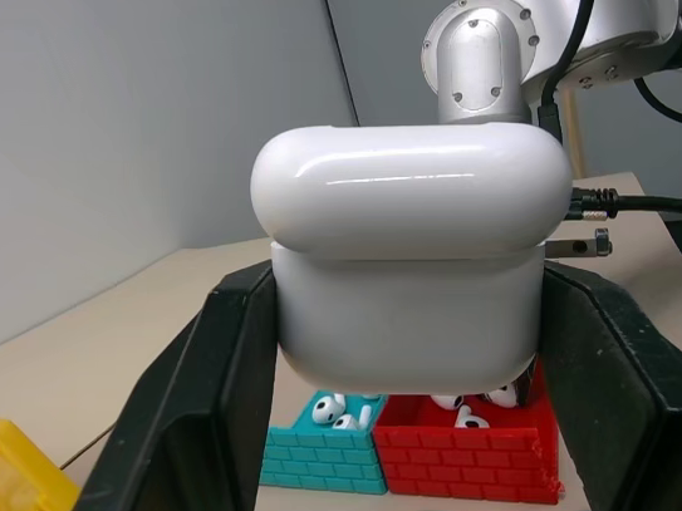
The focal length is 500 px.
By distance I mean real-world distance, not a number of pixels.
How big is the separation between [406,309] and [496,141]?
3.2 centimetres

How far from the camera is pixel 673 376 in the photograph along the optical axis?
0.196 feet

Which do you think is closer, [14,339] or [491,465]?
[491,465]

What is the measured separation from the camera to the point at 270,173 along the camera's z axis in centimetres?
7.6

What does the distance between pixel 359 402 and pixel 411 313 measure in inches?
8.28

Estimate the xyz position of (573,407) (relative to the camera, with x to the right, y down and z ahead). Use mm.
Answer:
(37, 24, 77)

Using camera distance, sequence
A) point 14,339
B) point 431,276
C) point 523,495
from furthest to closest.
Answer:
point 14,339 → point 523,495 → point 431,276

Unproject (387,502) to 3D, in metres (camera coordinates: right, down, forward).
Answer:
(0.020, 0.108, 0.215)

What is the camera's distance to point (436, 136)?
0.244ft

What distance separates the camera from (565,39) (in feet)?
0.742

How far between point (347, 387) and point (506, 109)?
18.7 centimetres

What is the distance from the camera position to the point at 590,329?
0.237 ft

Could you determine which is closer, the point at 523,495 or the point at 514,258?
the point at 514,258

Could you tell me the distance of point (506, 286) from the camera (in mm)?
83

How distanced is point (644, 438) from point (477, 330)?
0.103 ft

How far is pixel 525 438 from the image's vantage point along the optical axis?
0.184 metres

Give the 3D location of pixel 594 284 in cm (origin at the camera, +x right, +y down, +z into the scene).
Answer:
(4.0, 0.5, 7.7)

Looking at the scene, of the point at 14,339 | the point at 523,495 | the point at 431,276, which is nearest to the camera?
the point at 431,276

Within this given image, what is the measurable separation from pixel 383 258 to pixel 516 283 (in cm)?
2.3

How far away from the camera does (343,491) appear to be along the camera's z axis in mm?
229

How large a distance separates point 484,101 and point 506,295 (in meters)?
0.178

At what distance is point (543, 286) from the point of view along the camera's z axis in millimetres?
88

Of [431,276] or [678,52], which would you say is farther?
[678,52]
